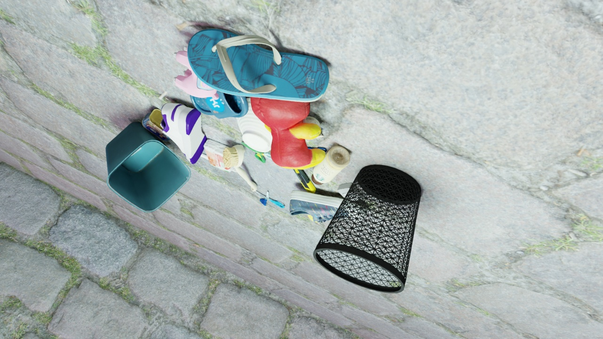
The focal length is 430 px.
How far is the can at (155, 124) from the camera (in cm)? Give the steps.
Edge pixels: (155, 108), (164, 140)
Actual span across the line of sight ≈ 9.9 cm
Span in the image = √((164 - 155)² + (140 - 108)²) = 33 px
Depth = focal length × actual span / span in the image = 430 × 9.9 / 33 = 129.0 cm
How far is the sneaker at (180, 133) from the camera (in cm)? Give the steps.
Edge pixels: (163, 105), (203, 151)
Actual span across the line of sight ≈ 17.4 cm
Span in the image = √((203 - 163)² + (151 - 105)²) = 61 px
Depth = focal length × actual span / span in the image = 430 × 17.4 / 61 = 122.7 cm
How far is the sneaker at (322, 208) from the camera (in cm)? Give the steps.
Edge pixels: (293, 190), (348, 200)
Actual span across the line of sight ≈ 16.5 cm
Span in the image = √((348 - 293)² + (200 - 190)²) = 56 px
Depth = focal length × actual span / span in the image = 430 × 16.5 / 56 = 126.7 cm
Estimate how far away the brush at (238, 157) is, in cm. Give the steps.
Edge pixels: (237, 144), (253, 191)
Actual span across the line of sight ≈ 15.3 cm
Span in the image = √((253 - 237)² + (191 - 144)²) = 50 px
Depth = focal length × actual span / span in the image = 430 × 15.3 / 50 = 131.6 cm
